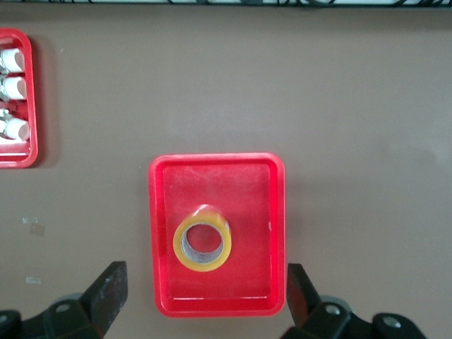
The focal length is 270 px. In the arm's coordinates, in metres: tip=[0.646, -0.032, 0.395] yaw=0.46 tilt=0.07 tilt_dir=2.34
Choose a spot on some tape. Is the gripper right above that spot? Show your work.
Tape: pixel (200, 261)
Going straight down, the gripper lands at: (225, 190)
Offset right in the image ≈ -0.049 m
Offset up in the image ≈ -0.133 m
Image right, in the arm's axes = (cos(yaw), sin(yaw)) = (cos(0.46), sin(0.46)) = (0.896, 0.444)
Image up, in the arm's axes = (-sin(yaw), cos(yaw)) = (-0.444, 0.896)
Move = offset right × image right + offset up × image up = -0.049 × (0.896, 0.444) + (-0.133) × (-0.444, 0.896) = (0.015, -0.141) m
Target = tip + move = (0.646, -0.032) + (0.015, -0.141) = (0.661, -0.173) m
Distance to move = √(0.015² + (-0.141)²) = 0.142 m
Lined up (within 0.02 m)? 0.142 ≥ 0.02, so no
